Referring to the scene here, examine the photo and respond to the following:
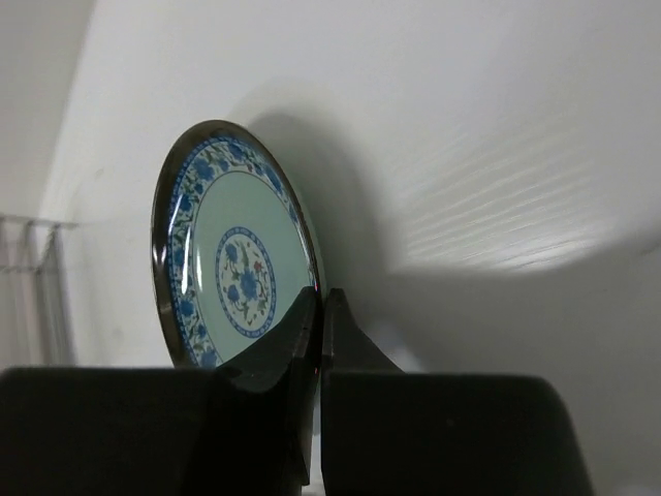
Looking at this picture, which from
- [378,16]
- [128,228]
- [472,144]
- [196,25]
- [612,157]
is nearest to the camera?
[612,157]

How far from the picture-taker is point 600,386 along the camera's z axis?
0.316 ft

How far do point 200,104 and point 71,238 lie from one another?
17.00 inches

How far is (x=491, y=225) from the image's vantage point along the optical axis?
11.4 cm

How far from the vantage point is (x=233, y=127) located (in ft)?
0.555

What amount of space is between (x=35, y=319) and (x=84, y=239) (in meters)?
0.369

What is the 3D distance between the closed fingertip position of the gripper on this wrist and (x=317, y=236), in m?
0.029

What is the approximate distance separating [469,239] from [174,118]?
0.230 m

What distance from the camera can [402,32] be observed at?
13.2 cm

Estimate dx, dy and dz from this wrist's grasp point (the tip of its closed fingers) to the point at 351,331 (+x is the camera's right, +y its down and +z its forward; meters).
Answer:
(0.009, 0.002, -0.050)

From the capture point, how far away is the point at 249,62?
0.200 m

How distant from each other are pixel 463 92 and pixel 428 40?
22 millimetres

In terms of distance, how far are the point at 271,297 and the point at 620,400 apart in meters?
0.131

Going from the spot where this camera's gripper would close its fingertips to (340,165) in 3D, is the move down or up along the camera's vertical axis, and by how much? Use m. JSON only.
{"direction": "up", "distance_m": 0.050}

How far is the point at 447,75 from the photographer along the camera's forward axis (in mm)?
121

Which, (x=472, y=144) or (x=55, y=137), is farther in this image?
(x=55, y=137)

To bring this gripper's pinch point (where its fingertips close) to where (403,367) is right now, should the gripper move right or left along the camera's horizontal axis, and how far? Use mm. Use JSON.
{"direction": "right", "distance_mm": 28}

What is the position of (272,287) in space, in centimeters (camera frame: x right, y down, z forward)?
(-3.0, 1.9, 18.0)

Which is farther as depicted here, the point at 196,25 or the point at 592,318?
the point at 196,25

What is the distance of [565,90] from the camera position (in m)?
0.098

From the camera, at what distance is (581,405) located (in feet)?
0.327

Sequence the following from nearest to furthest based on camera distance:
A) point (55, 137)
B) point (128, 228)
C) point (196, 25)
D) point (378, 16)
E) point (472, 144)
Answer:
point (472, 144) < point (378, 16) < point (196, 25) < point (128, 228) < point (55, 137)

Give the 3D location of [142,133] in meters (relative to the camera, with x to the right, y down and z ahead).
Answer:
(-0.158, -0.089, 0.321)

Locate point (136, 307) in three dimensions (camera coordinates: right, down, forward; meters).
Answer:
(-0.180, 0.055, 0.358)

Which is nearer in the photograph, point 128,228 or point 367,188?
point 367,188

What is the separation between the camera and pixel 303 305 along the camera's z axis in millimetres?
120
